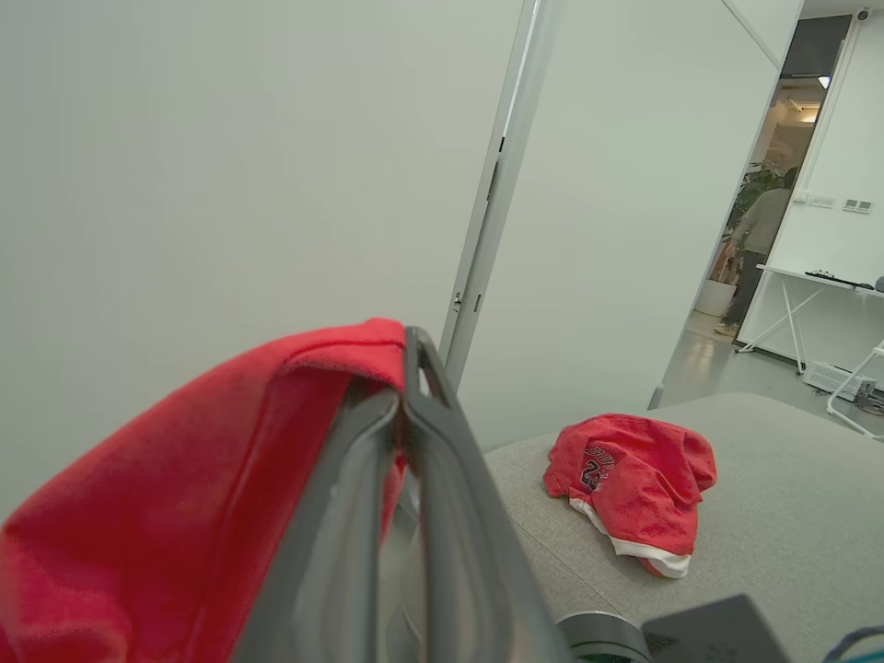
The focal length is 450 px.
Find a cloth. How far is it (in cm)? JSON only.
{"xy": [632, 463], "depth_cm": 46.3}
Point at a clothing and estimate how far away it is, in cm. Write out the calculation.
Position in the image: (750, 259)
Opposite edges: (734, 324), (755, 253)
Apparent size = sqrt((755 - 734)^2 + (324 - 253)^2) = 74 px
Physical size: about 62.1 cm
Distance = focal length * physical size / apparent size = 450 * 62.1 / 74 = 377.6 cm
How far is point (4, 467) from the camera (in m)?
0.50
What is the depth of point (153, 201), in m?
0.49
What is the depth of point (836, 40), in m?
3.08
